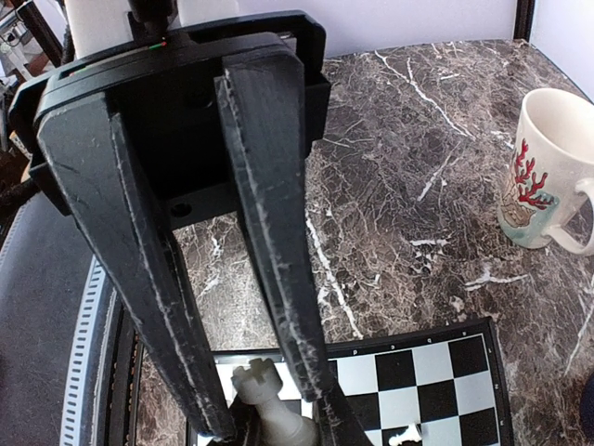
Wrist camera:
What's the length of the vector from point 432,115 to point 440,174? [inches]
4.4 inches
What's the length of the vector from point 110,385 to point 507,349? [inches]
16.3 inches
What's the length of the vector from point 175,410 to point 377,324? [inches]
8.4 inches
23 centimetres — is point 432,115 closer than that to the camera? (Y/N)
N
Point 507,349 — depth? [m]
0.222 metres
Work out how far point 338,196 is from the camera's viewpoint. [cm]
36.3 centimetres
